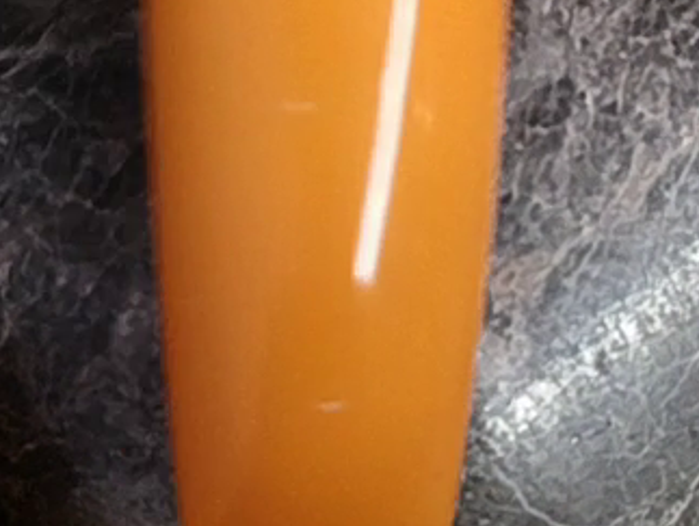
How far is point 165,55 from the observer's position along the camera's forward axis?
6.5 cm

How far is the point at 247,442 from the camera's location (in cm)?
7.4

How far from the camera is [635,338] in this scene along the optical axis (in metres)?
0.107

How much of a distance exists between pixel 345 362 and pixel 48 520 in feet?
0.239

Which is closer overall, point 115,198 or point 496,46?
point 496,46

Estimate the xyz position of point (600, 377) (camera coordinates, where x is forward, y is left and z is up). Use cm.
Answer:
(10.8, -3.8, -1.8)

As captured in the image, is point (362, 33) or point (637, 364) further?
point (637, 364)

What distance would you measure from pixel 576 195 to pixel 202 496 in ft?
0.207

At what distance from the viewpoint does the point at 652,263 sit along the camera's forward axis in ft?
0.340

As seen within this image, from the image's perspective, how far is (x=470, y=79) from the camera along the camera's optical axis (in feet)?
0.218

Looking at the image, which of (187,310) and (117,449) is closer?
(187,310)

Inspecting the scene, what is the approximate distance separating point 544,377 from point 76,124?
3.00 inches

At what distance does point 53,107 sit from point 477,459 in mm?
81

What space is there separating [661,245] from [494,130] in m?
0.045

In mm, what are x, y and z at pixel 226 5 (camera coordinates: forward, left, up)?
(60, 10, 22)

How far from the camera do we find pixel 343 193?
2.54 inches

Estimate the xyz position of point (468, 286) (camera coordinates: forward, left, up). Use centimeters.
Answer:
(7.5, -1.2, -0.2)

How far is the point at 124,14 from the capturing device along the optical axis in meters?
0.091

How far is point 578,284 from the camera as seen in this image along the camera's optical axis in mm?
104

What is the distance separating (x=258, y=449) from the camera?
0.242ft
